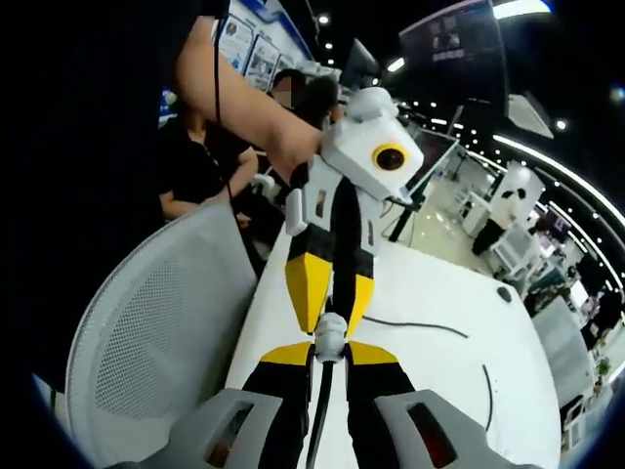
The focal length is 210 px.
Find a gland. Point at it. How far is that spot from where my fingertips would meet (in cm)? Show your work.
Where the fingertips would meet: at (328, 337), depth ≈ 12.5 cm
Gland: at (331, 335), depth ≈ 11.3 cm
Ahead = object depth - fingertip depth = 11.3 - 12.5 = -1.2 cm
Right of the fingertips ≈ 0.2 cm
Down from the fingertips ≈ -0.7 cm
Straight-line distance = sqrt(ahead^2 + right^2 + down^2) = sqrt((-1.2)^2 + 0.2^2 + (-0.7)^2) = 1.4 cm
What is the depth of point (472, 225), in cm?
330.7
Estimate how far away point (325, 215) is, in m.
0.141
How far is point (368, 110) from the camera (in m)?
0.120
